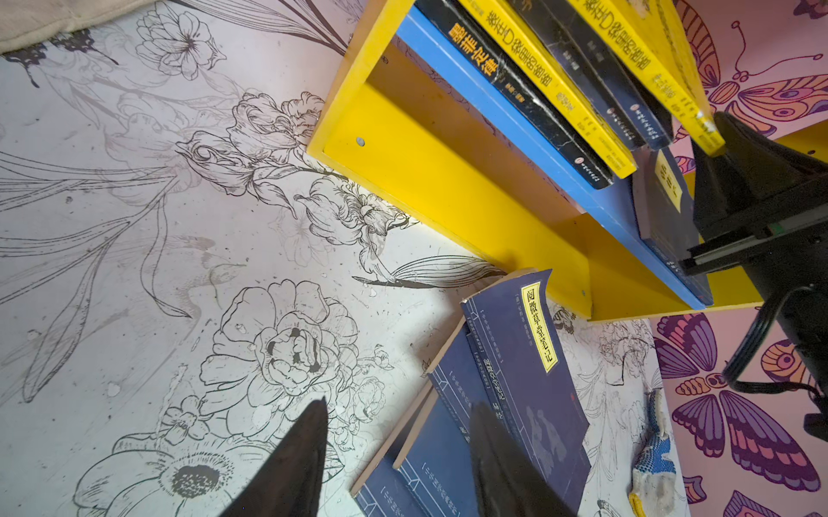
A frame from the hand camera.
To make more packing room between the gripper and the navy book at 507,311, which direction should the navy book at 507,311 be pushed, as seen from the camera, left or right?
Answer: right
In a depth image where larger numbers mean farther from the camera, which would have the larger value, the yellow book at 533,58 or the navy book at 507,311?
Answer: the navy book
With y measured upward from the image's bottom edge, which of the navy book at 507,311 or the yellow book at 533,58 comes first when sorting by y descending?
Answer: the yellow book
If the camera faces along -z, as in OpenGL, which would have the smaller z coordinate, the navy book at 507,311 or the yellow book at 533,58?
Answer: the navy book
